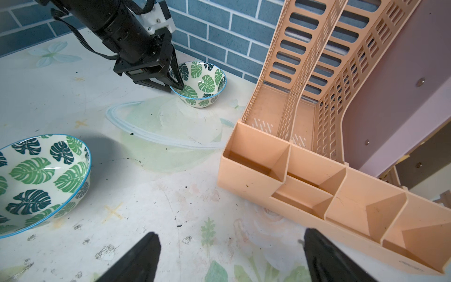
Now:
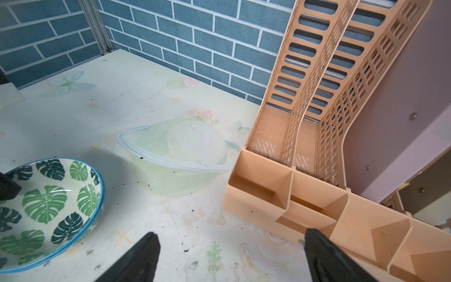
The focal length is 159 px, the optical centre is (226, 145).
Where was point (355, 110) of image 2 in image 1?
[356, 85]
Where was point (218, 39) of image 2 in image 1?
[214, 9]
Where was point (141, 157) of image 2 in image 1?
[132, 133]
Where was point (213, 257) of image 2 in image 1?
[207, 232]
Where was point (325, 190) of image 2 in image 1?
[323, 165]
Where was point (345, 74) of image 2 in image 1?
[347, 49]
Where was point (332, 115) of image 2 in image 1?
[331, 94]
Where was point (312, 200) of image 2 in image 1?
[308, 177]
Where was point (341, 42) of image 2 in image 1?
[345, 12]
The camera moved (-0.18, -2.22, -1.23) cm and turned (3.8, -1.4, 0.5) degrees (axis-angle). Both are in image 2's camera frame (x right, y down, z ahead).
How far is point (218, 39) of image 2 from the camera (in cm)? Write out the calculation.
Match in image 1: (214, 9)
Lens distortion: small, but non-square pixels can throw off triangulation
Estimated depth ≈ 43.4 cm
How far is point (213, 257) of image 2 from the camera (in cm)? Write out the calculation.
Match in image 1: (207, 232)
Lens distortion: small, but non-square pixels can throw off triangulation
Estimated depth ≈ 24.0 cm
